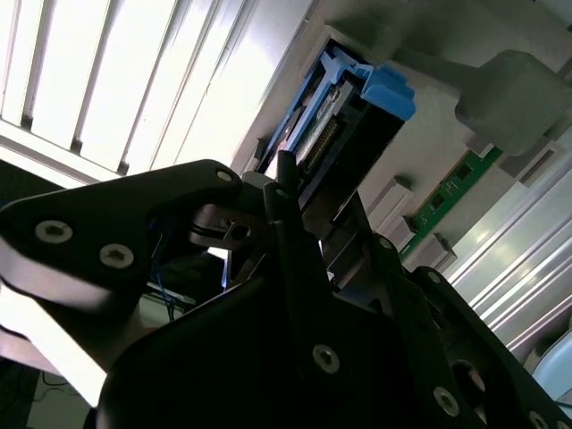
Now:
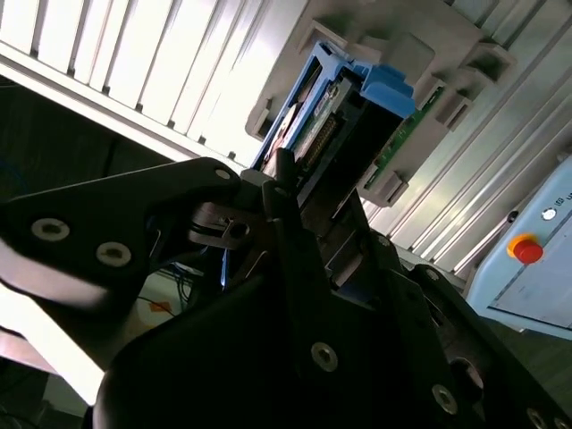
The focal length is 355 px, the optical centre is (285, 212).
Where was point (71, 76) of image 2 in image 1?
out of view
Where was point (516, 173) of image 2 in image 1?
out of view
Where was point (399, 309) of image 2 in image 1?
on the gripper
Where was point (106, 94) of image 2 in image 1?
[32, 129]
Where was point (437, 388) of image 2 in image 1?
on the gripper
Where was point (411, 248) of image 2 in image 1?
hidden
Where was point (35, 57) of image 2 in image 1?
out of view
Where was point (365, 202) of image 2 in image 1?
hidden
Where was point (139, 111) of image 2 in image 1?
[81, 152]
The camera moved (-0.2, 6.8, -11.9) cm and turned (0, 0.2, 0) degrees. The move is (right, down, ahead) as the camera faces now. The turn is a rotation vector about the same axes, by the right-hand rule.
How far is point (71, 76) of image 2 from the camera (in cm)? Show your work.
Match in image 1: out of view, so can't triangulate
Depth by eye ≈ 39.5 cm
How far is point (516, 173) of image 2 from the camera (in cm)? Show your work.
Match in image 1: out of view, so can't triangulate
Depth by eye ≈ 43.8 cm
